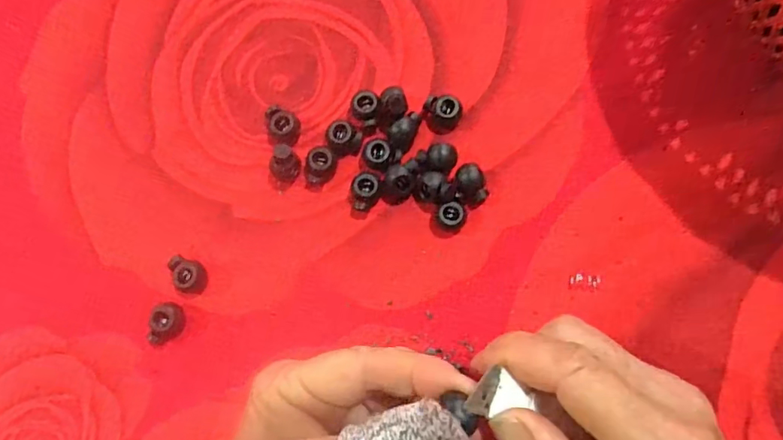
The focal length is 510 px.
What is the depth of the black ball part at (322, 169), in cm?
25.5
